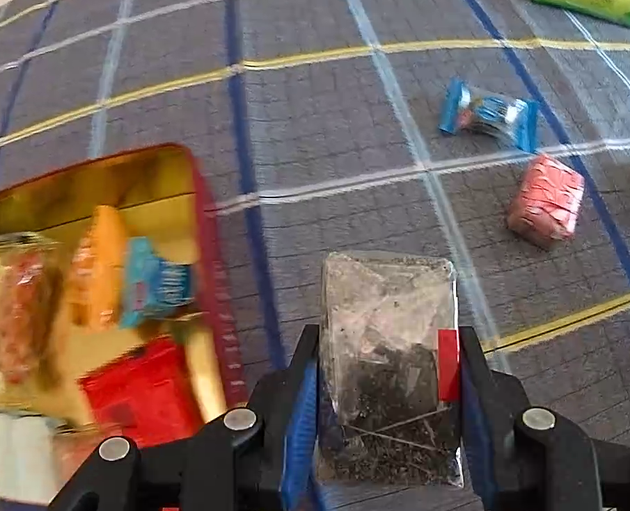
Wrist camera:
Now determine: the spot at pixel (413,455) or the spot at pixel (379,496), which is farther from the camera?
Answer: The spot at pixel (379,496) is farther.
please estimate depth for the spot at pixel (134,277)
Answer: I'd say 19.0 cm.
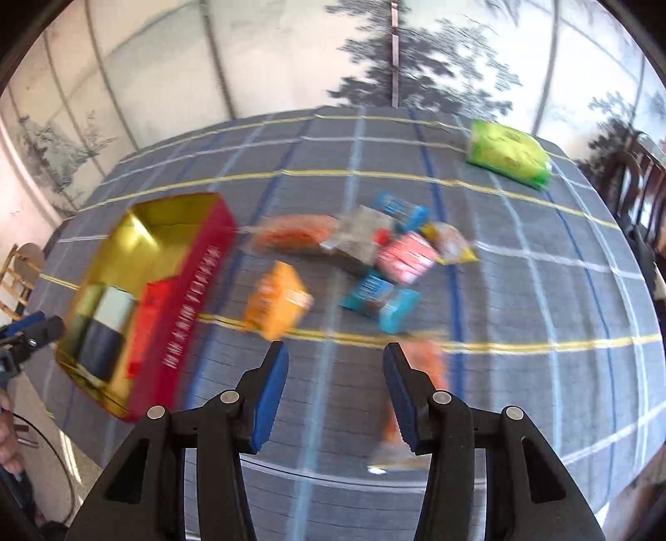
Now determine: the spot at pixel (463,147) or the spot at pixel (247,345), which is farther from the camera?
Answer: The spot at pixel (463,147) is farther.
please estimate depth for the spot at pixel (244,202)
Answer: I'd say 30.2 cm.
